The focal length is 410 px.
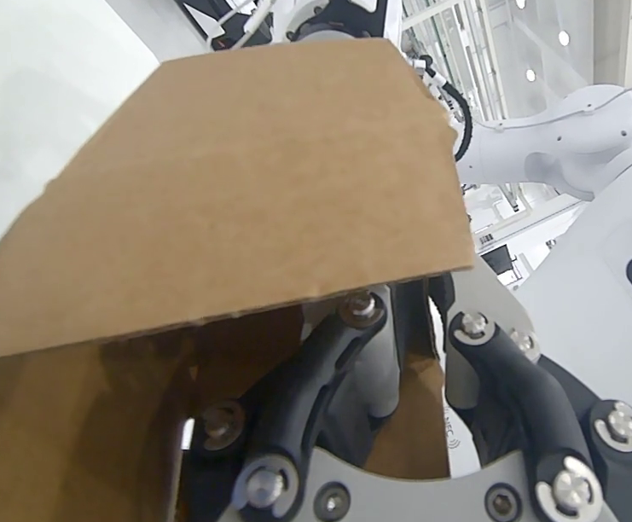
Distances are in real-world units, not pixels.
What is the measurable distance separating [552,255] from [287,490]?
14.51 inches

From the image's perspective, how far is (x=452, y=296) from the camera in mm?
96

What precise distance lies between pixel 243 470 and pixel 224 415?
1.6cm

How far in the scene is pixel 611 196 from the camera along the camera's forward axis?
30.2 centimetres

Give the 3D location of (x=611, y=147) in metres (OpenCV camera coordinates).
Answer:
(0.305, -0.117, 0.361)

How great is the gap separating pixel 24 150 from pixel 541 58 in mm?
6759

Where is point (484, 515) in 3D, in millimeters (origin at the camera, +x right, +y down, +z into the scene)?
(23, 37, 57)

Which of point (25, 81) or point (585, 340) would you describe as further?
point (25, 81)

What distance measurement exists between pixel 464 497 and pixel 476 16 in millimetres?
6700

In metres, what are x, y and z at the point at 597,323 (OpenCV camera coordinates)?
(0.220, 0.053, 0.289)

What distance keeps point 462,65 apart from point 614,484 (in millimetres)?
6569

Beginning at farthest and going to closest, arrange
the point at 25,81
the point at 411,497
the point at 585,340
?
the point at 25,81 > the point at 585,340 > the point at 411,497

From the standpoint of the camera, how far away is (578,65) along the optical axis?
502.1 centimetres

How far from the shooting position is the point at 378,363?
0.315ft

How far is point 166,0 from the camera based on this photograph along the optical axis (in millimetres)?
2165

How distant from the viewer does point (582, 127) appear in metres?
0.376

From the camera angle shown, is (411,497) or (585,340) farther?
(585,340)

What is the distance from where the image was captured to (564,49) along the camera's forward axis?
5.022m

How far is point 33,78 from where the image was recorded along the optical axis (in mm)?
390

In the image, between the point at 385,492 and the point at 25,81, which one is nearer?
the point at 385,492

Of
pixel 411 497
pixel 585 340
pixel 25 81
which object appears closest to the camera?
pixel 411 497

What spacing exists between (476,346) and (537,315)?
0.309 meters

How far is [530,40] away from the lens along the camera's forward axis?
5252 mm
